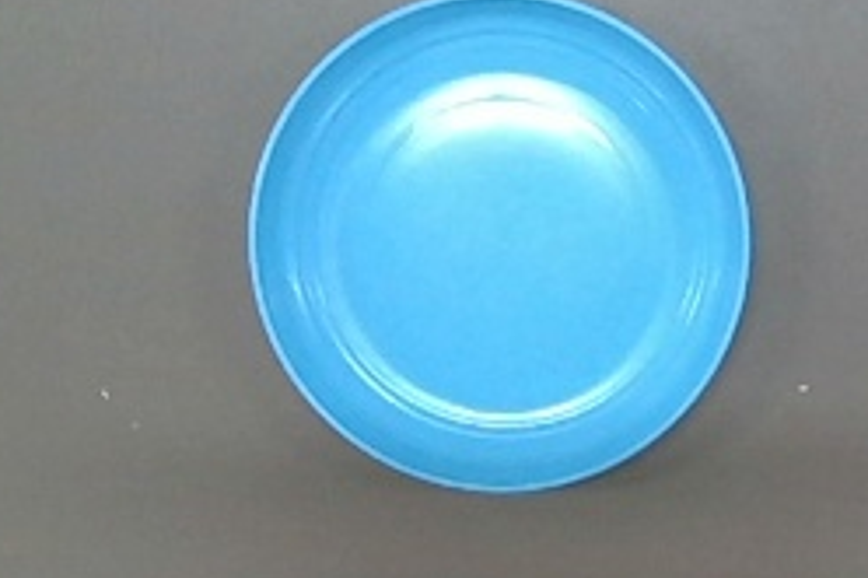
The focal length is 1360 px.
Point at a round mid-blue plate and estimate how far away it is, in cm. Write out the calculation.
Pixel: (498, 190)
Edge pixels: (322, 62), (676, 416)
Size in pixels = sqrt((676 - 322)^2 + (416 - 62)^2) = 501 px
Actual size: about 19.7 cm
Distance from the camera = focal length * actual size / size in pixels = 1360 * 19.7 / 501 = 53.5 cm
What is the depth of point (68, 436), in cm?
57.6
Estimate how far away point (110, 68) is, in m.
0.552
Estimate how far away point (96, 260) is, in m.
0.564
